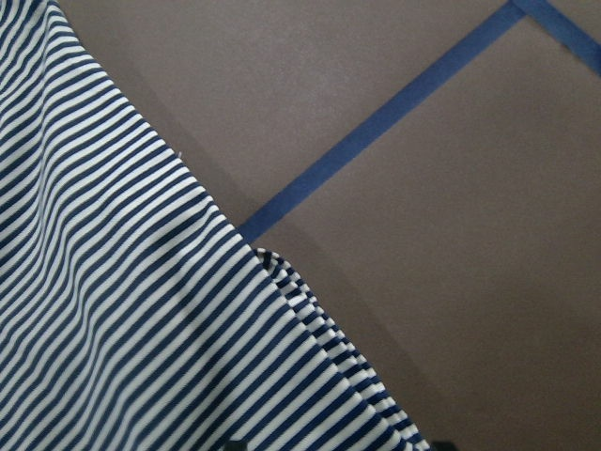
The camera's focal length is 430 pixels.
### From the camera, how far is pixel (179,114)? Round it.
Approx. 8 inches

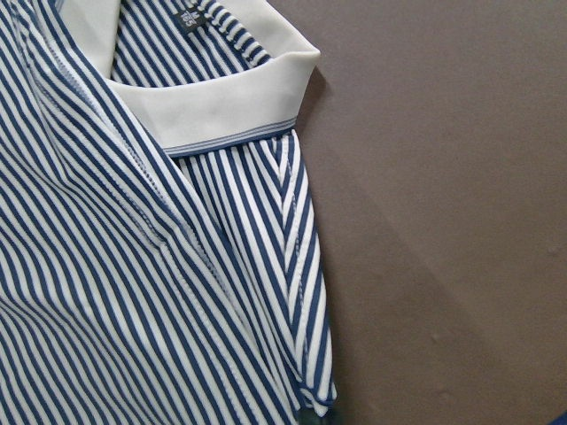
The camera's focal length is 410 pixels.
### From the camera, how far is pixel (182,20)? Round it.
Approx. 8 inches

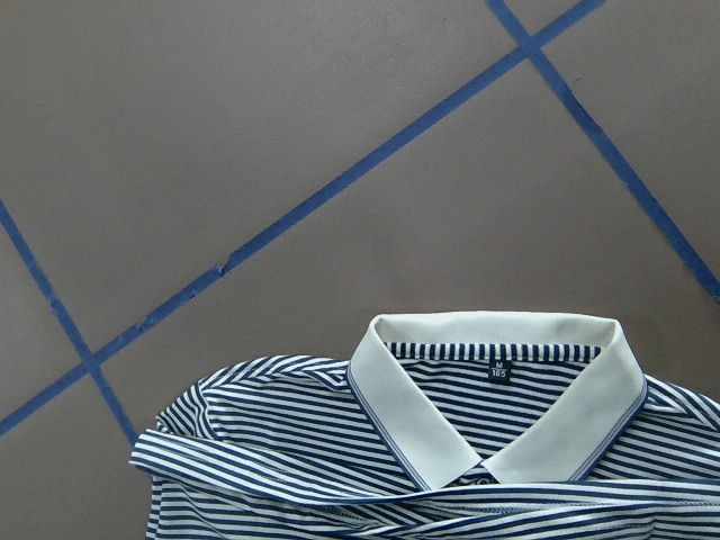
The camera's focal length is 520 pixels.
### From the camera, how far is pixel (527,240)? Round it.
Approx. 14 inches

